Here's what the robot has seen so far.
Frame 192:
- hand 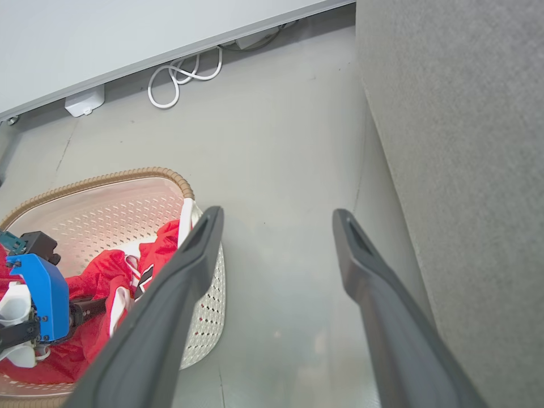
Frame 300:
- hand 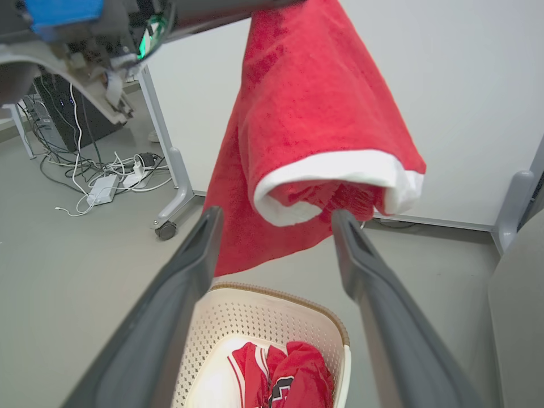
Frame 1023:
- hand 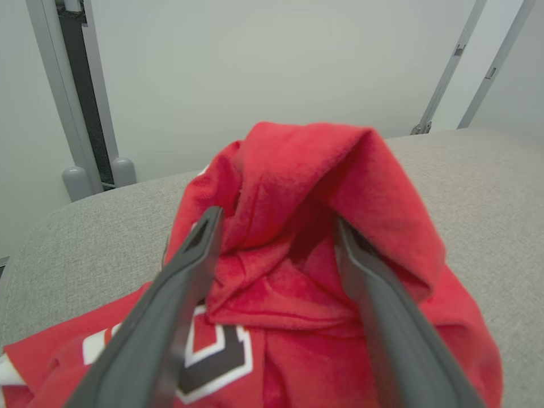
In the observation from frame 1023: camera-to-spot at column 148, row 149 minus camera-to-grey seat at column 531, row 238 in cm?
The gap is 27.7 cm.
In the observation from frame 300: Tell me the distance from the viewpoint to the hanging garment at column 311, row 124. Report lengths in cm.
I'd say 10.5 cm.
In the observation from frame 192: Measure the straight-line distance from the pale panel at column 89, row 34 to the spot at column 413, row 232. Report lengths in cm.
Close to 68.5 cm.
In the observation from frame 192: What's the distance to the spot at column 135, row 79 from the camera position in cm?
It's about 72.3 cm away.
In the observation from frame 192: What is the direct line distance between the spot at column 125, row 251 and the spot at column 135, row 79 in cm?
That's roughly 50.1 cm.
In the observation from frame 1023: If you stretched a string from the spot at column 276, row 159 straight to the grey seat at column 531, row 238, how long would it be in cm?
Estimated: 34.3 cm.
